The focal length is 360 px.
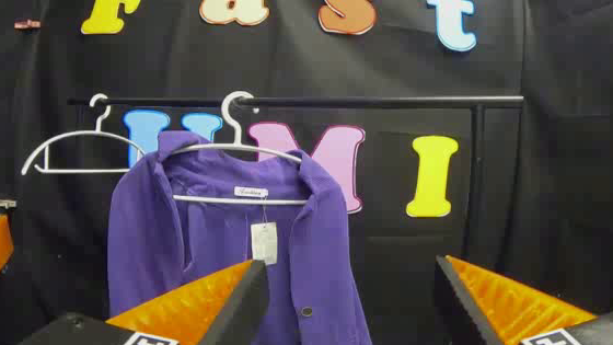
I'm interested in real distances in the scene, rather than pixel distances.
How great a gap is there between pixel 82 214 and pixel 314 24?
107.9cm

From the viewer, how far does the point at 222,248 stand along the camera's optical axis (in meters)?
0.577

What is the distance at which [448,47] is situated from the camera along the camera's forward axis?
1.068 meters

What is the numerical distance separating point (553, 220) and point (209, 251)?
1.053 metres

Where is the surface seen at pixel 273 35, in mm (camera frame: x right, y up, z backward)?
(-116, 490, -1037)

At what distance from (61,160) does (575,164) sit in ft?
5.526

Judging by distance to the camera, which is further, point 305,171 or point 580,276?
point 580,276

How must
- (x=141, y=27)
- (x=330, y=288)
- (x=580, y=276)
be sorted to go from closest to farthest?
(x=330, y=288) → (x=580, y=276) → (x=141, y=27)

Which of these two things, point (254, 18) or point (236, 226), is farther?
point (254, 18)

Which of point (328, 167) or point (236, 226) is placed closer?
point (236, 226)

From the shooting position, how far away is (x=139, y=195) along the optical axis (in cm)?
49.0

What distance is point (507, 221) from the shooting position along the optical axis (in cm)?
117.3

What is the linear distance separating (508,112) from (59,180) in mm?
1616

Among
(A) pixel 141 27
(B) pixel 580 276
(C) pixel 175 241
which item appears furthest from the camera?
(A) pixel 141 27

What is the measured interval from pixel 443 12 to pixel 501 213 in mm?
878

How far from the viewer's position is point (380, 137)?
1094mm

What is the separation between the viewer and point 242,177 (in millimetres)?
601

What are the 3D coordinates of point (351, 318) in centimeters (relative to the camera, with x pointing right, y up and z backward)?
(8.0, -33.9, -65.2)

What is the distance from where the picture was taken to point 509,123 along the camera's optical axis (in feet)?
3.678

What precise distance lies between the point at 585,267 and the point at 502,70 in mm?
856

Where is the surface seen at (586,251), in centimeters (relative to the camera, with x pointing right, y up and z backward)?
(82.8, -33.4, -80.6)

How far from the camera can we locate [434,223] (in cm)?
114.6

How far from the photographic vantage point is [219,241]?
576mm
